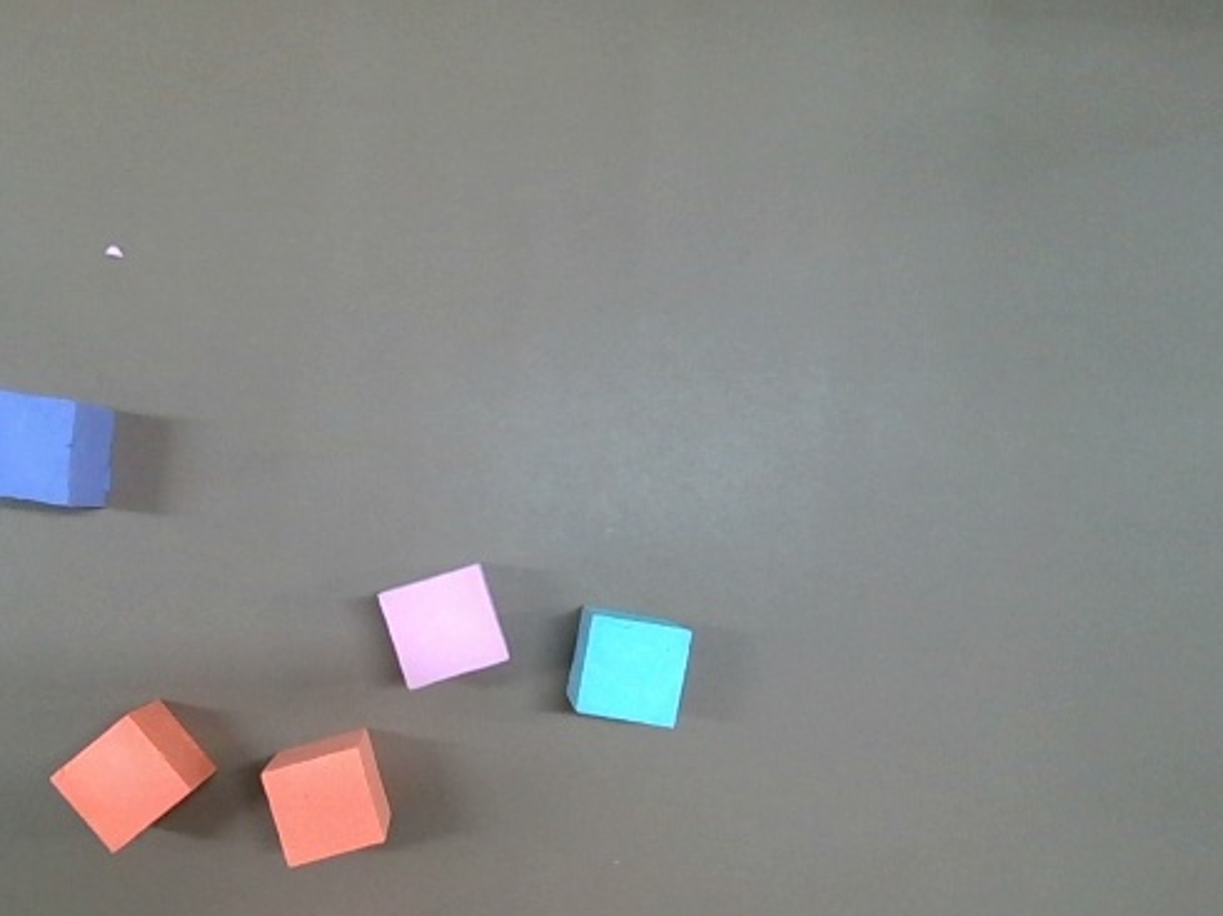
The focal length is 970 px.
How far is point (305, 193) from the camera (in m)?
0.603
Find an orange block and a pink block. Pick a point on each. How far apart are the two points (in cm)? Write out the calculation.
Orange block: pixel (143, 764), depth ≈ 56.6 cm
Pink block: pixel (443, 622), depth ≈ 56.1 cm
Offset across the image ≈ 19.5 cm
Depth offset = 56.6 − 56.1 = 0.5 cm
Straight-line distance = √(offset across the image² + depth offset²) = √(19.5² + 0.5²) = 19.5 cm
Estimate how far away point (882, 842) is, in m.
0.626
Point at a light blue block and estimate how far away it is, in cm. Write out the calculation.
Position in the image: (632, 660)
Opposite edges: (575, 658), (685, 677)
Apparent size = √((685 − 575)² + (677 − 658)²) = 112 px
Real size ≈ 6.4 cm
Depth = focal length × real size ÷ apparent size = 970 × 6.4 ÷ 112 = 55.4 cm
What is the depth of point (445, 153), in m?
0.601
